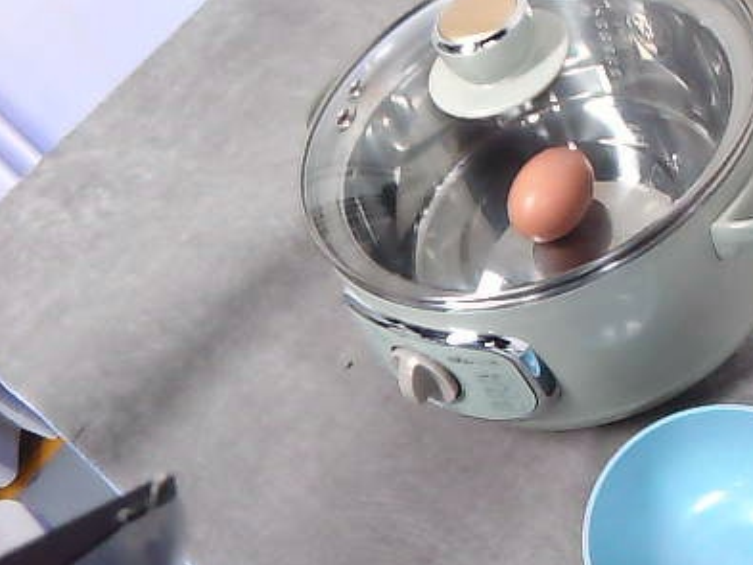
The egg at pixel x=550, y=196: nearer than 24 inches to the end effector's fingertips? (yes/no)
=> yes
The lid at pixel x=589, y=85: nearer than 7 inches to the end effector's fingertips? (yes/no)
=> no
